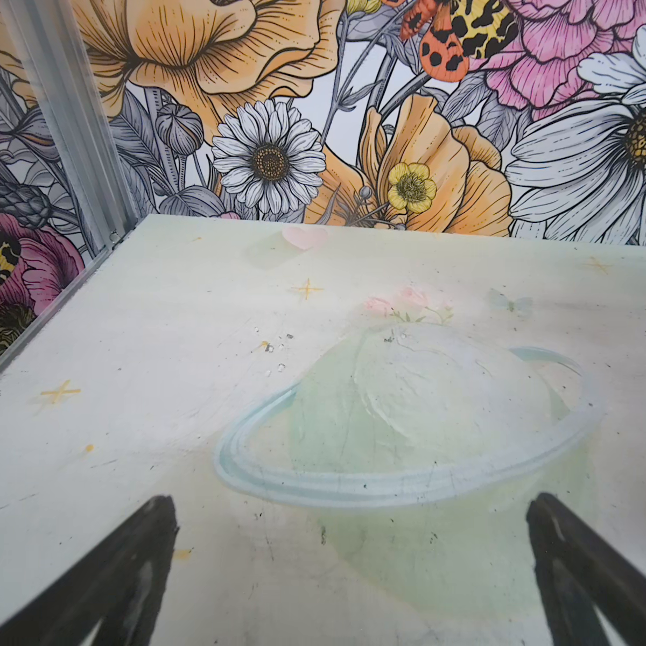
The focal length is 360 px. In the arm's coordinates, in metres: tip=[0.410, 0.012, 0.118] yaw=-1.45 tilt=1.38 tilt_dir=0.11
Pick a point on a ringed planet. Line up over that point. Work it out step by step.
Ringed planet: at (402, 426)
Going straight down, the gripper lands at: (336, 641)
Error right in the image ~ 0.042 m
Error up in the image ~ 0.104 m
Image right, in the arm's axes = (cos(yaw), sin(yaw)) = (cos(-1.45), sin(-1.45)) = (0.121, -0.993)
Image up, in the arm's axes = (-sin(yaw), cos(yaw)) = (0.993, 0.121)
Move = error right * image right + error up * image up = 0.042 * (0.121, -0.993) + 0.104 * (0.993, 0.121) = (0.108, -0.029) m
Target = tip + move = (0.410, 0.012) + (0.108, -0.029) = (0.518, -0.017) m
Length of the move = sqrt(0.108**2 + (-0.029)**2) = 0.112 m
Lined up before the move (within 0.02 m)? 0.112 >= 0.02, so no
